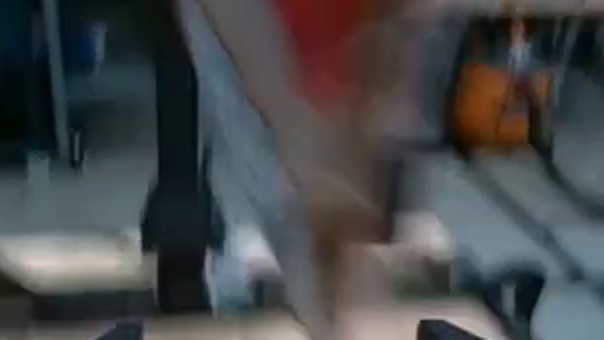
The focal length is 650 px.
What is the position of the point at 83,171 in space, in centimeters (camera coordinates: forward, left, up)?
(277.3, 96.7, -0.2)

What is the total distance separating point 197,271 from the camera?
0.716m

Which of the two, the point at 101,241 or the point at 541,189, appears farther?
the point at 541,189

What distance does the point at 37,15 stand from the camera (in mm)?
2606

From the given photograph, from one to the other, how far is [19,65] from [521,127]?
2.329 m

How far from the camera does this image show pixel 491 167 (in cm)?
323.3

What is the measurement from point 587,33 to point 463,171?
1157 millimetres

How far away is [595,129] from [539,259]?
4.728 ft

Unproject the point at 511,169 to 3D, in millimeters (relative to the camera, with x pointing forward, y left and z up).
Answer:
(3220, -965, -5)

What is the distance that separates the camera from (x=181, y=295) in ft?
2.332

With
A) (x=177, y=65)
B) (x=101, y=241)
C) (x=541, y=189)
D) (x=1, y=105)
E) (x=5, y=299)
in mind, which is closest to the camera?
(x=177, y=65)

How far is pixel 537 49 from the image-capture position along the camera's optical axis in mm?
3373

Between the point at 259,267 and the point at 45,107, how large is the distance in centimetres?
228.9

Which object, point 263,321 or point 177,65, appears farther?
point 263,321

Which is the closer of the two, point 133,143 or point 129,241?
point 129,241

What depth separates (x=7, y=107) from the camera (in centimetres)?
273.8

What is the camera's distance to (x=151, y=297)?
2.381 ft

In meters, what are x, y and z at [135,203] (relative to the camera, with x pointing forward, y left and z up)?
(2.565, 0.679, -0.133)

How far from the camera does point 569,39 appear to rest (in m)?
3.498

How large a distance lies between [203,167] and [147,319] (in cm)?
19.8

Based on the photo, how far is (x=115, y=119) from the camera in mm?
3263

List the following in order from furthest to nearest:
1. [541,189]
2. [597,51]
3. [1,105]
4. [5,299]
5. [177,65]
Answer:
[597,51], [541,189], [1,105], [5,299], [177,65]

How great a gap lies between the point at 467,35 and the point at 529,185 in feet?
2.566
